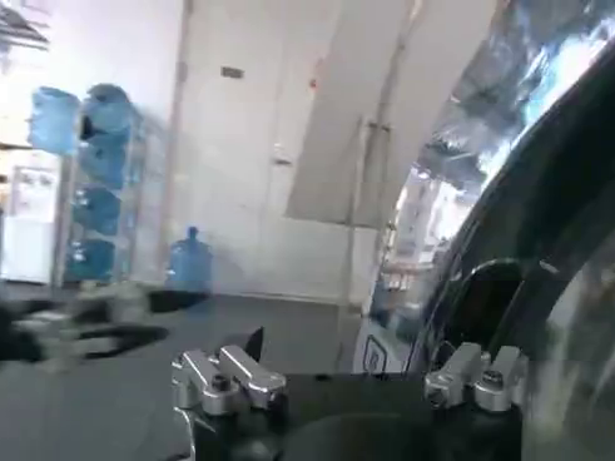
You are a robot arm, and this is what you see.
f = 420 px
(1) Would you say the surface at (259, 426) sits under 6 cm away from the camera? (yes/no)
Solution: no
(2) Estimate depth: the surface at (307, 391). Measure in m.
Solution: The camera is 0.151 m from the surface at (307, 391).
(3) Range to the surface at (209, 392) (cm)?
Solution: Roughly 13.1 cm from the viewpoint.
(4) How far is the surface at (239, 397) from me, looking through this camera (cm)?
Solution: The camera is 13.7 cm from the surface at (239, 397).
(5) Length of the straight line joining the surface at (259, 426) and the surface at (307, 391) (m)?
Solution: 0.025 m
